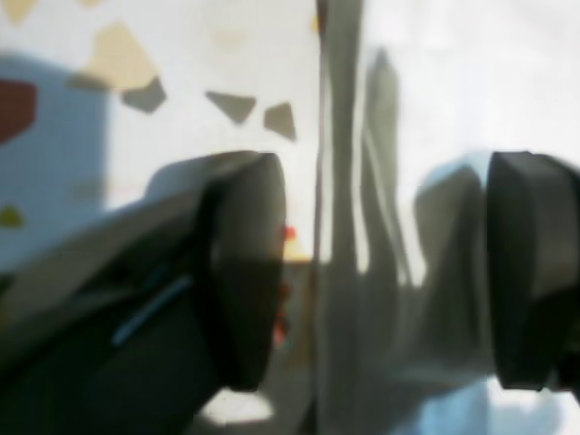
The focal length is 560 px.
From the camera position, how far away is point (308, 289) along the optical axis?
0.380 feet

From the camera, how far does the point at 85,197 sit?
0.12m

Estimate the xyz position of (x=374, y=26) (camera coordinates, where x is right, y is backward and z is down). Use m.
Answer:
(0.017, -0.111, -0.038)

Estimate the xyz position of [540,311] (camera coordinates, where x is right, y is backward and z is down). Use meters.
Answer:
(0.037, -0.077, 0.014)

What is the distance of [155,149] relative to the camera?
0.392 ft

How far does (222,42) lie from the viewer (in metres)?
0.12

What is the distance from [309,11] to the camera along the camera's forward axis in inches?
4.85

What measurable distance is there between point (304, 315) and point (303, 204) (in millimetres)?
23

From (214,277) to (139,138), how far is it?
46 mm

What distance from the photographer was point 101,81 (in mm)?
119

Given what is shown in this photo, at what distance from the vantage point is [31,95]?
0.12 m

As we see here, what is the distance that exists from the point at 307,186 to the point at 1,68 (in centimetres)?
6.1

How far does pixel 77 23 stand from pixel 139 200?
1.43 inches

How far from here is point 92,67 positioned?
0.12 meters

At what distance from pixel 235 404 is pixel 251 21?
80mm

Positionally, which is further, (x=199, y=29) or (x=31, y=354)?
(x=199, y=29)

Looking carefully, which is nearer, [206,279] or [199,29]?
[206,279]

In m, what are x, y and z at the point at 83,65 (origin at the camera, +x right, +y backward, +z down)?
(-0.039, -0.119, -0.030)

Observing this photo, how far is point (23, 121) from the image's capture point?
11.8 centimetres

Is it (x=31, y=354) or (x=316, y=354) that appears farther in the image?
(x=316, y=354)

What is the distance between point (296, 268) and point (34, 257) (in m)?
0.05
